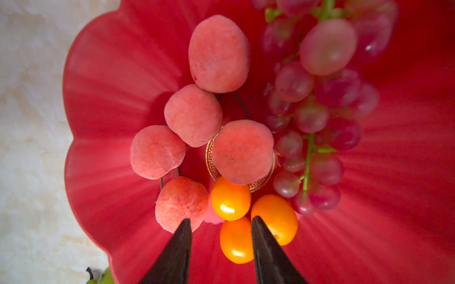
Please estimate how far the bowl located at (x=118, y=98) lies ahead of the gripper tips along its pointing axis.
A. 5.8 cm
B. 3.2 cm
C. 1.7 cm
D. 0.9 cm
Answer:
A
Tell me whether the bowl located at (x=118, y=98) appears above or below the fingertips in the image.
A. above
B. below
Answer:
A
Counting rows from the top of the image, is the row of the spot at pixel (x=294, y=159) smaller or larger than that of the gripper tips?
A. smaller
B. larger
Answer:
A
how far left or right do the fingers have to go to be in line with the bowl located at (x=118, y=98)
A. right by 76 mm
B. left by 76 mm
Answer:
B
